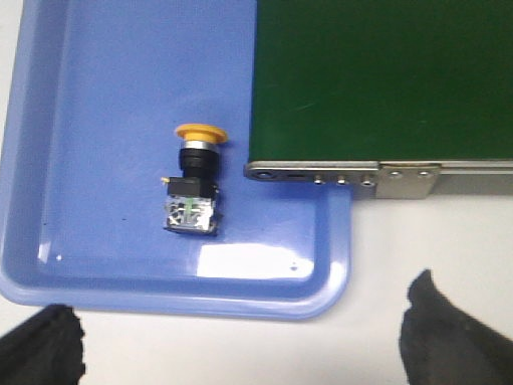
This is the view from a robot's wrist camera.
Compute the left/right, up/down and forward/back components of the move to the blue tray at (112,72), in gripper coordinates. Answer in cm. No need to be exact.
10 cm left / 4 cm up / 33 cm forward
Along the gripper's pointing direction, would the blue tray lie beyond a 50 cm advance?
no
